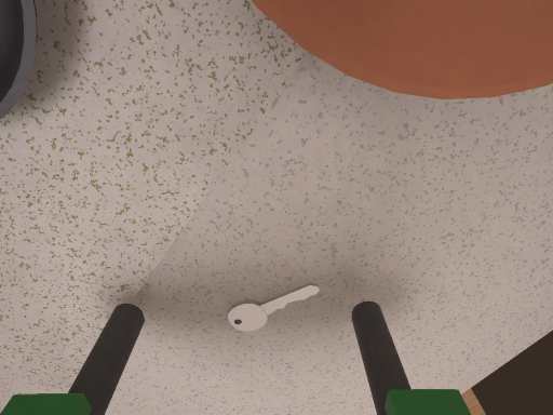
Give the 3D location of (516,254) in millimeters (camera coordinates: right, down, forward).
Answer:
(118, 23, 161)

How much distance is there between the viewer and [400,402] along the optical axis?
4.19 inches

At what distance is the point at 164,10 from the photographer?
0.103m

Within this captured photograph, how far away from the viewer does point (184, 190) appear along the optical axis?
13.4 centimetres

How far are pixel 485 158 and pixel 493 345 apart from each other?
0.125 m

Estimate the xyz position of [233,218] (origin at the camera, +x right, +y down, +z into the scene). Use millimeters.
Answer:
(-19, 5, 144)

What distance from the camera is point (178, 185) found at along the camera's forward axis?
133mm

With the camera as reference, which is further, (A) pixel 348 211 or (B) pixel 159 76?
(A) pixel 348 211

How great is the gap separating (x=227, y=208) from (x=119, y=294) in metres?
0.072

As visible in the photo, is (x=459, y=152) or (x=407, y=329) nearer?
(x=459, y=152)

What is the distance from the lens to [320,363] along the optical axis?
0.642 ft

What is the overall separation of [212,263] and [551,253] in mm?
166

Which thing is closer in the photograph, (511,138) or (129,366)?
(511,138)

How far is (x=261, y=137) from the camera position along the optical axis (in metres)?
0.127

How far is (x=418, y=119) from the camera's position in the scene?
0.126m

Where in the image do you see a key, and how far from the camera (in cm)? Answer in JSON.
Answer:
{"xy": [259, 311], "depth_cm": 16.9}

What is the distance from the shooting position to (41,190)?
13.2 cm
